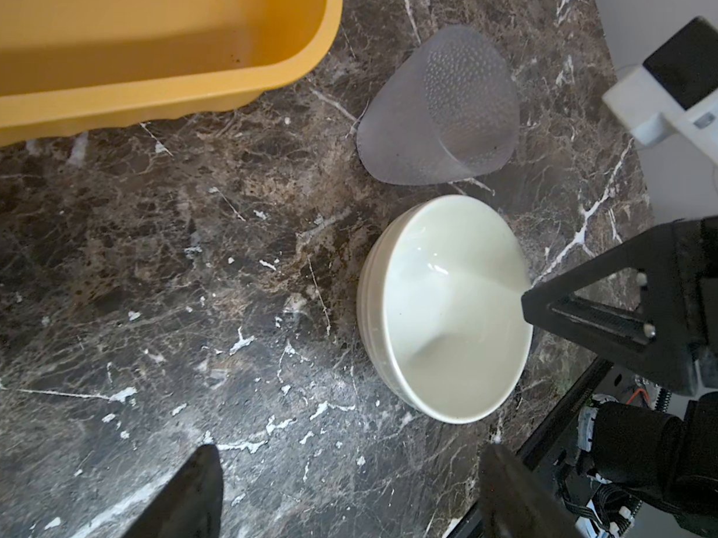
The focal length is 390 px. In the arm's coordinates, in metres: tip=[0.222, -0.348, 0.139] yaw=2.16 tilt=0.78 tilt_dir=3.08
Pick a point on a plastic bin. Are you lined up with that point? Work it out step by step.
Plastic bin: pixel (39, 17)
Going straight down, the gripper lands at: (218, 380)
Gap right in the image ≈ -0.085 m
Gap up in the image ≈ 0.157 m
Image right, in the arm's axes = (cos(yaw), sin(yaw)) = (cos(2.16), sin(2.16)) = (-0.556, 0.831)
Image up, in the arm's axes = (-sin(yaw), cos(yaw)) = (-0.831, -0.556)
Move = gap right * image right + gap up * image up = -0.085 * (-0.556, 0.831) + 0.157 * (-0.831, -0.556) = (-0.083, -0.158) m
Goal = tip + move = (0.222, -0.348) + (-0.083, -0.158) = (0.139, -0.506) m
Distance to move = sqrt((-0.083)^2 + (-0.158)^2) = 0.178 m
Lined up (within 0.02 m)? 0.178 >= 0.02, so no
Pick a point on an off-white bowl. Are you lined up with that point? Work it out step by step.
Off-white bowl: pixel (450, 312)
Going straight down, the gripper lands at: (218, 380)
Gap right in the image ≈ 0.151 m
Gap up in the image ≈ 0.030 m
Image right, in the arm's axes = (cos(yaw), sin(yaw)) = (cos(2.16), sin(2.16)) = (-0.556, 0.831)
Image up, in the arm's axes = (-sin(yaw), cos(yaw)) = (-0.831, -0.556)
Move = gap right * image right + gap up * image up = 0.151 * (-0.556, 0.831) + 0.030 * (-0.831, -0.556) = (-0.109, 0.109) m
Goal = tip + move = (0.222, -0.348) + (-0.109, 0.109) = (0.113, -0.239) m
Distance to move = sqrt((-0.109)^2 + 0.109^2) = 0.154 m
Lined up (within 0.02 m)? 0.154 >= 0.02, so no
